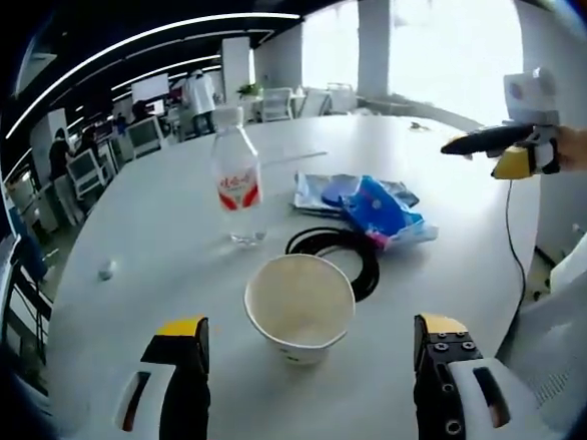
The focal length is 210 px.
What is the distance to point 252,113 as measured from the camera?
3.058 m

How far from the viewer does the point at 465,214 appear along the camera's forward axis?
321 mm

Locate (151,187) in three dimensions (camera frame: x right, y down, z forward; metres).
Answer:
(-0.395, -0.092, 0.491)

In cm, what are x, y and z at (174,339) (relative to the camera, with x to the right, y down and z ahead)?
(-5.6, 5.4, 7.6)

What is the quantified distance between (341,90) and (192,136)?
2.017 meters

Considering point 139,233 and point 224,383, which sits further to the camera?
point 139,233

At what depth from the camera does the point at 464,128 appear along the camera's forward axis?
5.256ft

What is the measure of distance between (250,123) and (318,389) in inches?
136.31

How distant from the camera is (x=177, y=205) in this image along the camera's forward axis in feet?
1.297

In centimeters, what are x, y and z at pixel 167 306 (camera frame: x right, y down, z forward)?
(-15.3, 10.1, 20.8)

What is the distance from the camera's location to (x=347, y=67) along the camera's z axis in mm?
2799

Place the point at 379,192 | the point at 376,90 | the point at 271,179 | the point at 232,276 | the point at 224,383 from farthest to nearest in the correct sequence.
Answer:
1. the point at 376,90
2. the point at 271,179
3. the point at 379,192
4. the point at 232,276
5. the point at 224,383

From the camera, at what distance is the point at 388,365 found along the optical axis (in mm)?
145

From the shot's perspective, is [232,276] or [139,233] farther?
[139,233]

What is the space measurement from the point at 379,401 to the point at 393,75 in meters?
3.114

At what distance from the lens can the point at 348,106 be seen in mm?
2147

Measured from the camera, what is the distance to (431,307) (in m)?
0.186

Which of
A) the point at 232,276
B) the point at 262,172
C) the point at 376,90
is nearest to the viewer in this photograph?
the point at 232,276

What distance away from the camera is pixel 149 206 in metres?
0.406

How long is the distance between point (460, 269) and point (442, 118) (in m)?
2.480

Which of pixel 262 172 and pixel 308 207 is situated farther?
pixel 262 172

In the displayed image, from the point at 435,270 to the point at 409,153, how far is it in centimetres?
50.8

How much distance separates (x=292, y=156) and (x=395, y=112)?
6.976 feet
